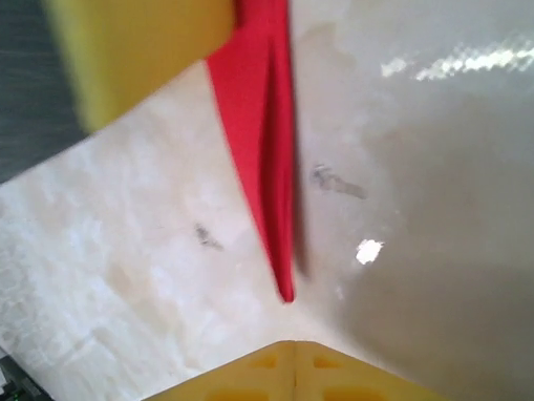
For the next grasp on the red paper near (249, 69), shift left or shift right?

left

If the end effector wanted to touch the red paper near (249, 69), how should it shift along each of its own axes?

0.010 m to the left, then 0.060 m up, then 0.022 m forward

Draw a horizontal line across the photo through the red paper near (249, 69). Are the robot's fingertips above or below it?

below

